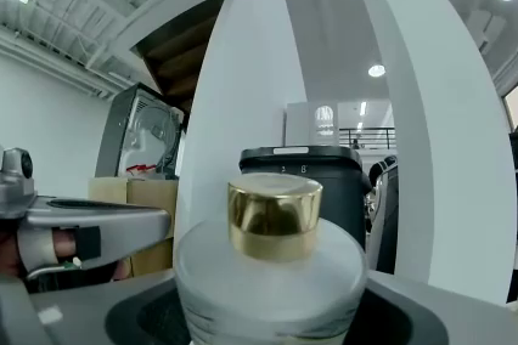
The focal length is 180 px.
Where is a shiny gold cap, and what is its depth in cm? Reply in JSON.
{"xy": [274, 208], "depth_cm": 6.6}
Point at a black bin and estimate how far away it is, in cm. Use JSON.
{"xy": [336, 167], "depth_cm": 66.0}
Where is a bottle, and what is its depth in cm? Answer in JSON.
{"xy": [270, 283], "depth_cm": 6.4}
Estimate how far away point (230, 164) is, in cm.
101.0
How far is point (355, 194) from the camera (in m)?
0.652
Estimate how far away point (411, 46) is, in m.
0.311
